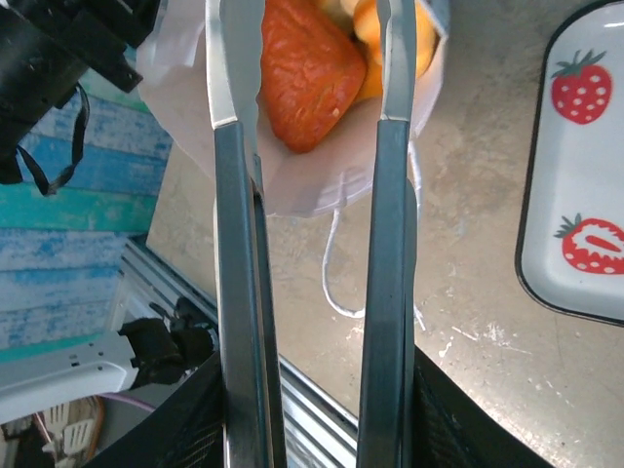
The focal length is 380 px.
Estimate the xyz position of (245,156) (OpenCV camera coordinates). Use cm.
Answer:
(-1.6, -1.8, 9.0)

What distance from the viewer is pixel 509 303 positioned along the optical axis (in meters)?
0.36

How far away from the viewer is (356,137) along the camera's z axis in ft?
1.14

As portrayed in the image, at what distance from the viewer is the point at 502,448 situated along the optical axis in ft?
0.17

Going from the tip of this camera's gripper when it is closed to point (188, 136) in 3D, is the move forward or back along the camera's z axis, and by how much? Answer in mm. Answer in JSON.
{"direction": "forward", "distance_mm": 189}

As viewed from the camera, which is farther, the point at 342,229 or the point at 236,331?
the point at 342,229

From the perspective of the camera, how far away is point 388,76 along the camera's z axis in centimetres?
8.9

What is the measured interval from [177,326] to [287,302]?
9.18 inches

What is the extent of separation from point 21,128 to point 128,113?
51.5cm

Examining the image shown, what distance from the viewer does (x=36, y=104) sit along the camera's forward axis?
215 mm

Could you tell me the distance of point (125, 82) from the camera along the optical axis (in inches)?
8.32

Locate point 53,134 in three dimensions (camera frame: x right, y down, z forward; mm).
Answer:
(-417, -157, 609)

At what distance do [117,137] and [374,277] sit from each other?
0.73 meters

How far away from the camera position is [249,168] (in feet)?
0.30

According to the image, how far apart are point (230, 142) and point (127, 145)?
2.336 feet

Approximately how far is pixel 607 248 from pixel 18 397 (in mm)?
575

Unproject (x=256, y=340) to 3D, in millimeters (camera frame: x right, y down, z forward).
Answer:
(-11, 22, 78)

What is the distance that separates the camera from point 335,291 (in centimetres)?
48.1

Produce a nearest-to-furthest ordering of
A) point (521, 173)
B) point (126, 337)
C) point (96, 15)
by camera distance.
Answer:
point (96, 15) < point (521, 173) < point (126, 337)

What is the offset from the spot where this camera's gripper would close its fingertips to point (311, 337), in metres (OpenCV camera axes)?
(-0.002, 0.107, 0.406)

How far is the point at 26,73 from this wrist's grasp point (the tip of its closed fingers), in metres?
0.22

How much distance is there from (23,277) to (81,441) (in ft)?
1.31

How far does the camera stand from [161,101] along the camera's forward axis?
273 mm

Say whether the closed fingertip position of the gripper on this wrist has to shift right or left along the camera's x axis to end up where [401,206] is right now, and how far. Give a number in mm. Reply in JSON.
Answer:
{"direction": "right", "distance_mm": 18}

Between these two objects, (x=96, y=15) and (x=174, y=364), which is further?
(x=174, y=364)

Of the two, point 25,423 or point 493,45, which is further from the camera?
point 25,423

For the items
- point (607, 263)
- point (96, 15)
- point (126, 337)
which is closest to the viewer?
point (96, 15)
